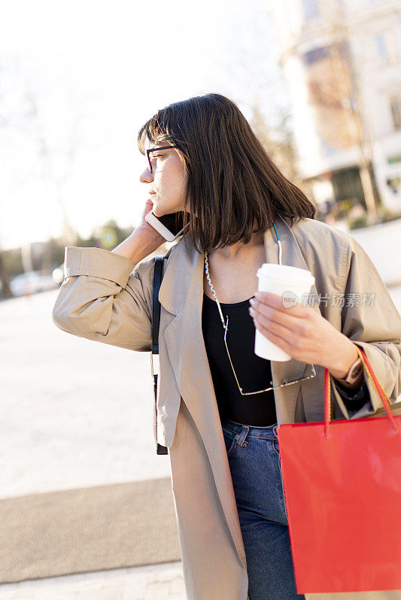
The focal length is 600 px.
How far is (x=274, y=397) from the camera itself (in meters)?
1.76

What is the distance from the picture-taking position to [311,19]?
122 feet

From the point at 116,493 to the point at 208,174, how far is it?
2.90 meters

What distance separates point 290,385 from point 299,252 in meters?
0.39

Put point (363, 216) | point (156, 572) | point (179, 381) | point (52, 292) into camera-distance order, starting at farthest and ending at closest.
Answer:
1. point (52, 292)
2. point (363, 216)
3. point (156, 572)
4. point (179, 381)

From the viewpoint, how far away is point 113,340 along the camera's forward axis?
6.70 ft

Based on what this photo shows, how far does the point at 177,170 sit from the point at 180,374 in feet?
2.13

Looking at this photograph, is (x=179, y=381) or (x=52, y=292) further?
(x=52, y=292)

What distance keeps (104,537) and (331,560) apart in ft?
7.49

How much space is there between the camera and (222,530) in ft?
6.07

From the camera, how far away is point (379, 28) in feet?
118

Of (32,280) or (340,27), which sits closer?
(340,27)

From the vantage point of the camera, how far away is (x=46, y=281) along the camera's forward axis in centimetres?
4226

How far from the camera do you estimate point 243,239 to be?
6.20 feet

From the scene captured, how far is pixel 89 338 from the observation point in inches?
83.6

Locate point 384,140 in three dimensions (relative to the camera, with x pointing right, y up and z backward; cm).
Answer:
(1139, 984, -3731)

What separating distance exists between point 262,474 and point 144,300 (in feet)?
2.31

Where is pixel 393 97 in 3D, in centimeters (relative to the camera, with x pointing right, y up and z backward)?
(1179, 1242, -3696)

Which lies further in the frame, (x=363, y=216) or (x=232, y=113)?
(x=363, y=216)

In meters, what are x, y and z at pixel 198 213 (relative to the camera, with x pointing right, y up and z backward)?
(-0.01, 0.27, -1.92)

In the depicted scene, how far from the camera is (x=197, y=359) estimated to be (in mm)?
1823

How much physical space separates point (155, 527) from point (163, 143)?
8.12ft

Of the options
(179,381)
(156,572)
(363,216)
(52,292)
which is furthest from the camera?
(52,292)
